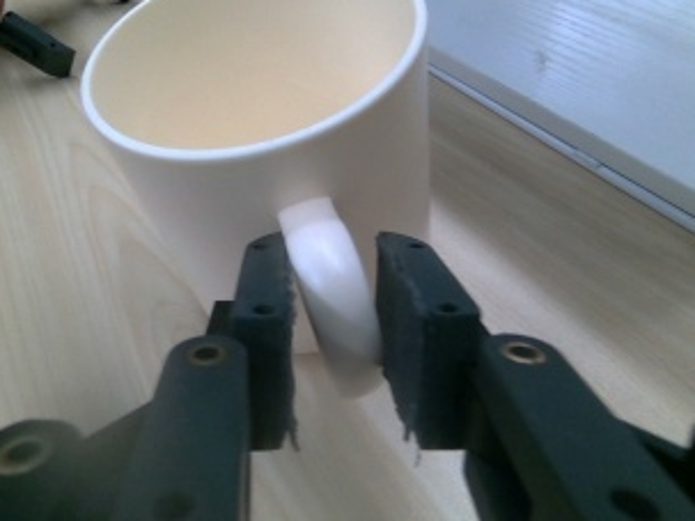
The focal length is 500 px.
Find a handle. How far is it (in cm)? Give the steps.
Location: (322, 253)
Edge pixels: (307, 200), (365, 391)
Apparent size = √((365 − 307)² + (391 − 200)²) = 200 px
Actual size ≈ 3.8 cm
Distance = focal length × actual size ÷ apparent size = 500 × 3.8 ÷ 200 = 9.5 cm
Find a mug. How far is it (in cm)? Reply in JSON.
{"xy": [255, 102], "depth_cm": 18.6}
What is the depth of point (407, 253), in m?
0.092
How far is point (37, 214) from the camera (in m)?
0.229
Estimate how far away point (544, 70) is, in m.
0.197
